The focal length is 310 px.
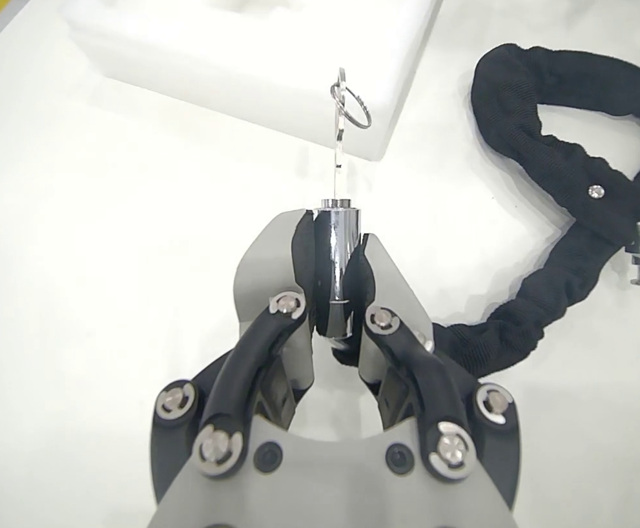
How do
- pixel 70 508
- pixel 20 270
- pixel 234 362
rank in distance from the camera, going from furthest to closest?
pixel 20 270, pixel 70 508, pixel 234 362

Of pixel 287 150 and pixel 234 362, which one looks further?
pixel 287 150

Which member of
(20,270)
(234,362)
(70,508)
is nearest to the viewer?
(234,362)

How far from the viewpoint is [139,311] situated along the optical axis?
6.52 inches

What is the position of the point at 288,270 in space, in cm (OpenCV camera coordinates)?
(-1.0, 0.2, 10.1)

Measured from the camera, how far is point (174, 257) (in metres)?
0.171

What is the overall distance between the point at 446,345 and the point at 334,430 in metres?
0.065

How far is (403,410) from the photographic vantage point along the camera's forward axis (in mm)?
75

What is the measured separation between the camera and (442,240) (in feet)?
0.542

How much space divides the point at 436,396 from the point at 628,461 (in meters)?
0.158

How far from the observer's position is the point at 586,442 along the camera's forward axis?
5.50 inches

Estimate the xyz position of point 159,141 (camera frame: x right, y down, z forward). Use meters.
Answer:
(-0.100, -0.076, 0.189)

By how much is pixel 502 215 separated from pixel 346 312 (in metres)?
0.119

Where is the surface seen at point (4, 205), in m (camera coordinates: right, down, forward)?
(-0.194, -0.035, 0.185)

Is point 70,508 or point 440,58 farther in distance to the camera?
point 440,58

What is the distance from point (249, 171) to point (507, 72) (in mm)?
164

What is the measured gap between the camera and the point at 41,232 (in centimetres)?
17.9

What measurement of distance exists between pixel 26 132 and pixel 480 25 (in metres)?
0.325

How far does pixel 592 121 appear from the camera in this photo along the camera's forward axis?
0.586 feet

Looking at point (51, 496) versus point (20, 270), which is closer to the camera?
point (51, 496)

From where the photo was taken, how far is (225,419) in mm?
66

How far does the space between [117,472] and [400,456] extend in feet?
0.505

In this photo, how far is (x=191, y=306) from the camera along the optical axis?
0.165m
